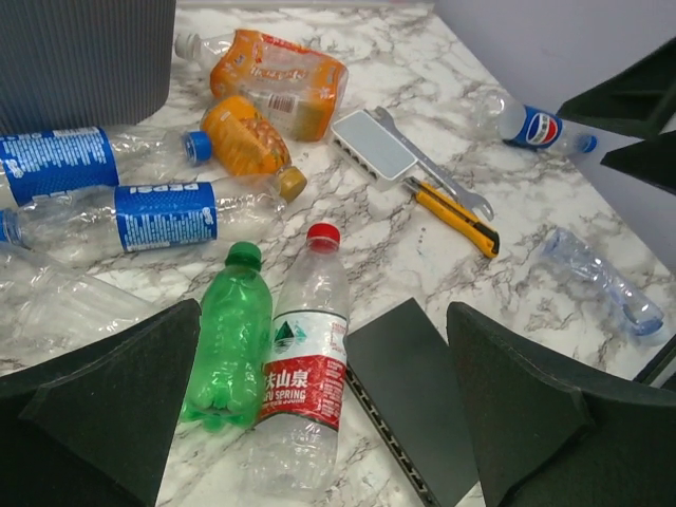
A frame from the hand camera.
Input: Is the list [the blue cap at pixel 195,142, the red cap at pixel 322,229] already sorted by image x from smallest to largest, with x growing rightward?
Output: Yes
Input: Would you agree or disagree that, from the camera's view, the bottle at pixel 226,386 is not on the gripper's right?
Output: Agree
Input: From the wrist camera's view, if the gripper slides right, is it moving away from or toward the bottle at pixel 226,386?
Output: Away from
Input: Scanning the photo from top to bottom, which of the bottle at pixel 226,386 or the red cap at pixel 322,229 would you reach last?
Output: The bottle
Input: Rotating the image by a full turn, which half holds the blue cap at pixel 195,142, left or right?
Output: Left
